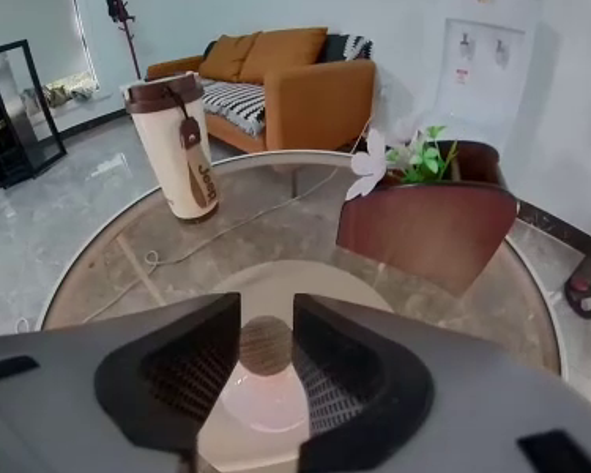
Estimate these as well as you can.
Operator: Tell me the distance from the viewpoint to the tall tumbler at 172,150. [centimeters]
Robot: I'd estimate 22.0cm.
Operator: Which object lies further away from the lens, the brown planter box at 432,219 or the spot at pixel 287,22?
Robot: That's the spot at pixel 287,22.
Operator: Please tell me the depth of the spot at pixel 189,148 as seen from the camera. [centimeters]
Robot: 22.8cm from the camera.
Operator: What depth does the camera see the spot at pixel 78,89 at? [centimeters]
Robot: 160.3cm from the camera.
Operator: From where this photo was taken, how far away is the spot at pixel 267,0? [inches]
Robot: The camera is 42.0in from the spot at pixel 267,0.
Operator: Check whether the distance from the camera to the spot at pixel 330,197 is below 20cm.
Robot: No.
